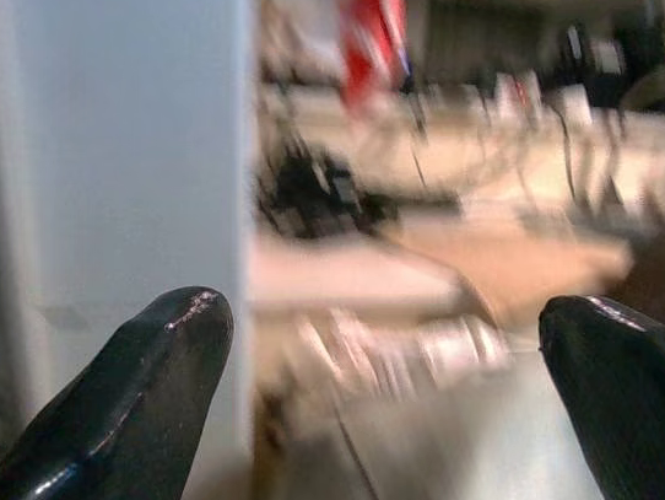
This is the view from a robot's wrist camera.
Question: depth from camera for the surface at (43, 286)
Report lengths in cm. A rough figure will do. Spell it out.
Answer: Thirty centimetres.

Question: depth from camera for the surface at (219, 354)
Report lengths in cm. A rough figure will do. Spell it out.
Answer: Ten centimetres.

Question: depth from camera for the surface at (129, 355)
Report lengths in cm. A rough figure will do. Spell it out.
Answer: Seven centimetres.

Question: depth from camera for the surface at (351, 316)
Report lengths in cm. A rough figure will do. Spell it out.
Answer: Sixty-one centimetres.

